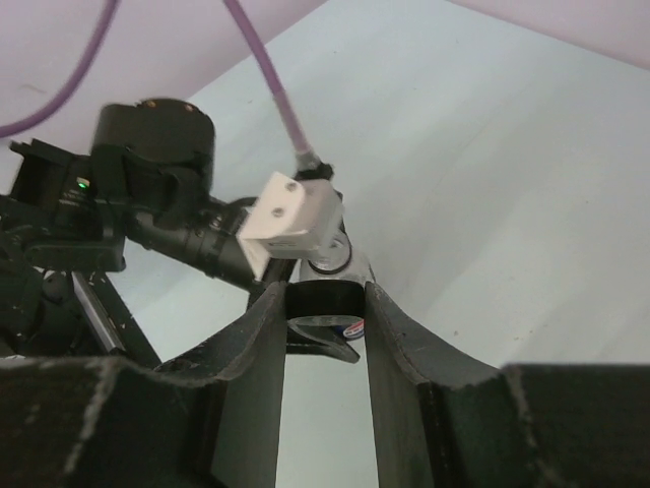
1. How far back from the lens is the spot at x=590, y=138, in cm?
48 centimeters.
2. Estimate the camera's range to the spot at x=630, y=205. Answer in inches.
17 inches.
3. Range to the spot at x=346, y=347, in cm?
33 centimeters.
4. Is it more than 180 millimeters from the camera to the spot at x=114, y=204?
Yes.
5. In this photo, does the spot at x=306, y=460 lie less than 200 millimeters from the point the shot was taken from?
No.
